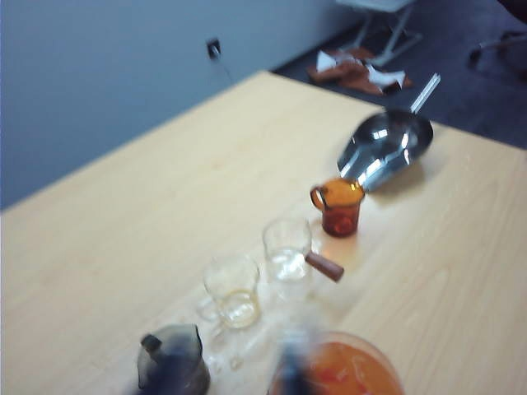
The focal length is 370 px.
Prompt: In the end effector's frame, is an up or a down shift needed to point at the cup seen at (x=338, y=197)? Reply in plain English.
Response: In the gripper frame, pointing straight at the cup seen at (x=338, y=197) requires the gripper to move down.

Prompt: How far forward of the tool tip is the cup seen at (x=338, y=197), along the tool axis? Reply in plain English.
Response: The cup seen at (x=338, y=197) lies ahead of the gripper tips, along the gripper axis, by 37.4 centimetres.

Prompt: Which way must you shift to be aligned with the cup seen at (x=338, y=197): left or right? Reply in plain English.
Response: With the gripper as reference, the cup seen at (x=338, y=197) sits to the right.

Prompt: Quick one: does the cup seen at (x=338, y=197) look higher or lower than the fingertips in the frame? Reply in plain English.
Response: The cup seen at (x=338, y=197) is higher in the frame.

